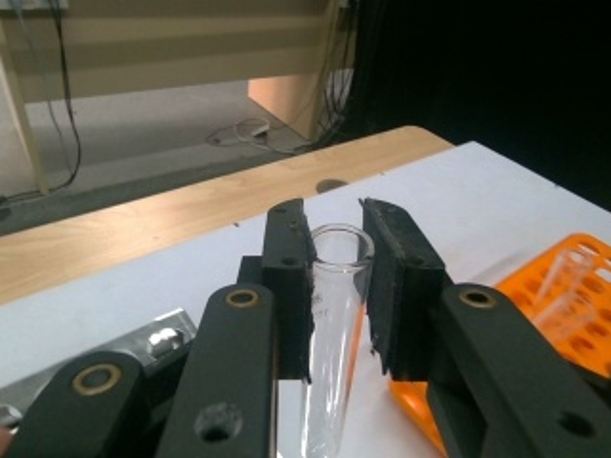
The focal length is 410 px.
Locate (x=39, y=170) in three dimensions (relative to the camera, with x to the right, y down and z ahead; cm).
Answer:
(-93.9, -20.6, 141.3)

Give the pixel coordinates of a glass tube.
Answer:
(333, 323)

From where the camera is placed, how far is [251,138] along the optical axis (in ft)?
6.508

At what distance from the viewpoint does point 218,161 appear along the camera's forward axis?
1.775m

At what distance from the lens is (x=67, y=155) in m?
1.659

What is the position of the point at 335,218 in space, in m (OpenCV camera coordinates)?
(0.029, -0.010, 0.412)

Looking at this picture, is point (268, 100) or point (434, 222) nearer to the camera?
point (434, 222)

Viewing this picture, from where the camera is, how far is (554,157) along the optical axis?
1.125 meters

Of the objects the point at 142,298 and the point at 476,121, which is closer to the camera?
the point at 142,298

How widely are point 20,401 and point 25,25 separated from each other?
1315 millimetres

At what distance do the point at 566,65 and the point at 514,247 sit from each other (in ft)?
2.905

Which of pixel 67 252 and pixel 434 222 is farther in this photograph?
pixel 434 222

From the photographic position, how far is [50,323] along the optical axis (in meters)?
0.271

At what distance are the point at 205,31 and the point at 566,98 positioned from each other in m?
1.174

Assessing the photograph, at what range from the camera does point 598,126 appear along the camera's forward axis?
1.024 metres

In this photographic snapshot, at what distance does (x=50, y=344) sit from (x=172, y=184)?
1410mm

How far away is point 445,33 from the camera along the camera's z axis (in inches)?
51.45

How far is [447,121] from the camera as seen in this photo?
54.23 inches
